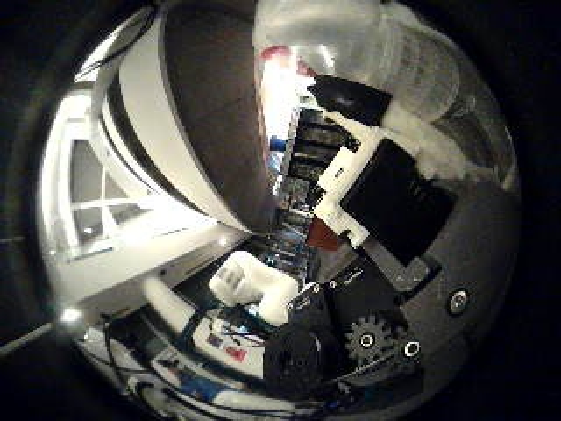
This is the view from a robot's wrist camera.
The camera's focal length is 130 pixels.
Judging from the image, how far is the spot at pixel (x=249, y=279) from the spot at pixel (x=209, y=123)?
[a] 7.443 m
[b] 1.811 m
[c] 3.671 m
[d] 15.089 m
b
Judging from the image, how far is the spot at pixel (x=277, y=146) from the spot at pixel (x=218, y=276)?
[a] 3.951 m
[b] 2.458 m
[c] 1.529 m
a
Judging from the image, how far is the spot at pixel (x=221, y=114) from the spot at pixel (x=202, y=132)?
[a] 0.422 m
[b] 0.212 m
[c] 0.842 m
a
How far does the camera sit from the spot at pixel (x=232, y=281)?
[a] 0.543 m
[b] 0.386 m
b
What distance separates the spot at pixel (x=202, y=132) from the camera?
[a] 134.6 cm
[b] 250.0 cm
a
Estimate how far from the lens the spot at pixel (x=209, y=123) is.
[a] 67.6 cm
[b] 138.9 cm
b
